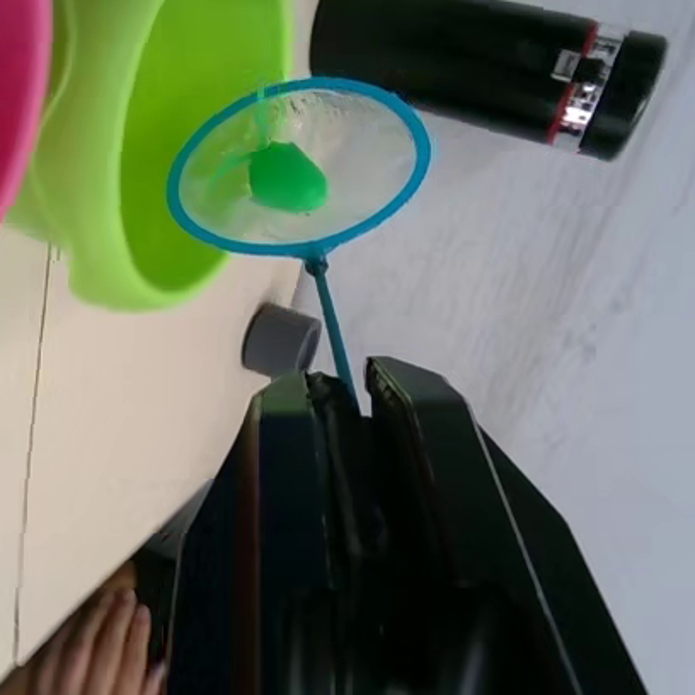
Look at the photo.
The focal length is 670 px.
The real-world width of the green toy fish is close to 22 millimeters.
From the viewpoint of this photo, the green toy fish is 191 millimeters away.
